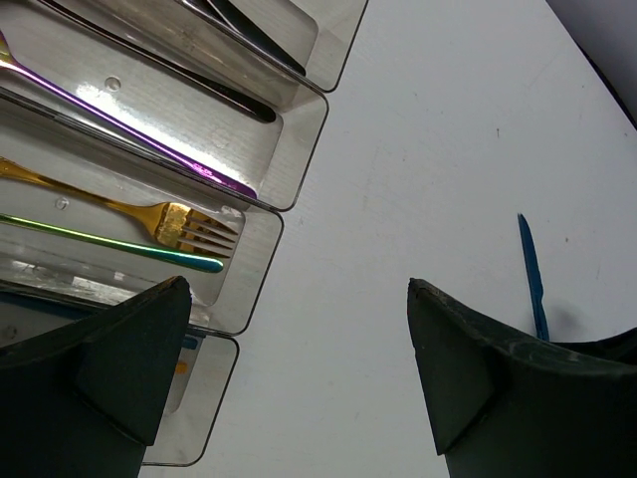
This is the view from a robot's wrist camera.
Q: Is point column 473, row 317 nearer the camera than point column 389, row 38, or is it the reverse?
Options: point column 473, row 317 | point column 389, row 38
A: point column 473, row 317
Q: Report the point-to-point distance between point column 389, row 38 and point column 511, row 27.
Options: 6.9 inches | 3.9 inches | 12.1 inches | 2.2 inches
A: 6.9 inches
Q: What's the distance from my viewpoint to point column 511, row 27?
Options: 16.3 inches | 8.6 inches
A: 16.3 inches
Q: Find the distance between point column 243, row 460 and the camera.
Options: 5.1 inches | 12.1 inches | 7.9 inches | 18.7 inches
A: 12.1 inches
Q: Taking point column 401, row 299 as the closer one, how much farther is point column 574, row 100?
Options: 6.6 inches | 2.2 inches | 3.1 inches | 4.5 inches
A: 4.5 inches
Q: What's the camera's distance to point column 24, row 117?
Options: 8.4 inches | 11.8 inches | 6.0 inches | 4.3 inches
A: 8.4 inches
